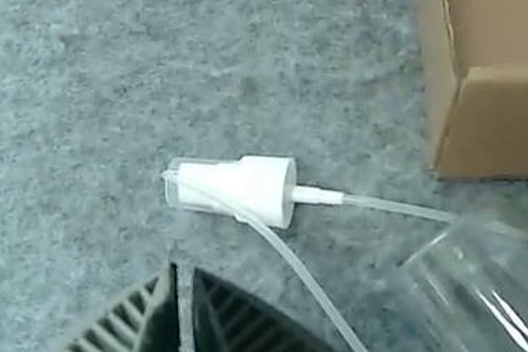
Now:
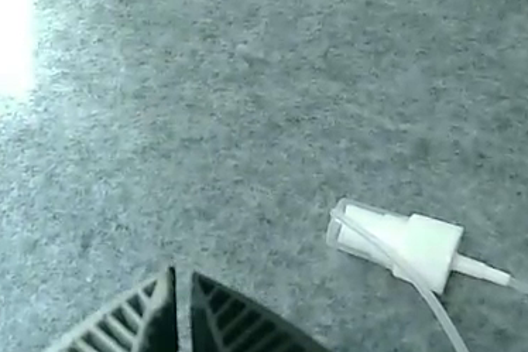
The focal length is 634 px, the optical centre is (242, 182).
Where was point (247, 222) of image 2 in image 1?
[92, 204]
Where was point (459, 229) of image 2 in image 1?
[289, 161]
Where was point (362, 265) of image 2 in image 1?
[210, 218]
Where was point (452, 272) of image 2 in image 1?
[294, 203]
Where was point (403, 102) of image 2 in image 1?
[224, 46]
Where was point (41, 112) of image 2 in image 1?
out of view
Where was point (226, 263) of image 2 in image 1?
[78, 251]
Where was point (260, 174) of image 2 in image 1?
[97, 153]
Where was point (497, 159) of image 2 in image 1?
[321, 80]
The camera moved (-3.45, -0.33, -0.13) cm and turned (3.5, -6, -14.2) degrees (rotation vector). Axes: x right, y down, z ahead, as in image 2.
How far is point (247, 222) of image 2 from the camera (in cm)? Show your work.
In image 1: (92, 204)
Lens distortion: small
Corrected for the turn = (92, 204) rotated by (-3.5, 6, 14.2) degrees = (154, 213)
Shift in x = 154 - 247 = -93 px
Pixels from centre = 154 - 242 = -88 px
Depth = (focal length · move right - pixels from centre · move ahead) / shift = (634 · (-3.45) - (-88) · (-0.13)) / (-93) = (-2187.3 - 11.44) / (-93) = -2198.74 / (-93) = 23.6 cm
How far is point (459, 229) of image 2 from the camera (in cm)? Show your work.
In image 1: (289, 161)
Lens distortion: small
Corrected for the turn = (289, 161) rotated by (-3.5, 6, 14.2) degrees = (355, 220)
Shift in x = 355 - 459 = -104 px
Pixels from centre = 355 - 242 = 113 px
Depth = (focal length · move right - pixels from centre · move ahead) / shift = (634 · (-3.45) - 113 · (-0.13)) / (-104) = (-2187.3 - (-14.69)) / (-104) = -2172.61 / (-104) = 20.9 cm
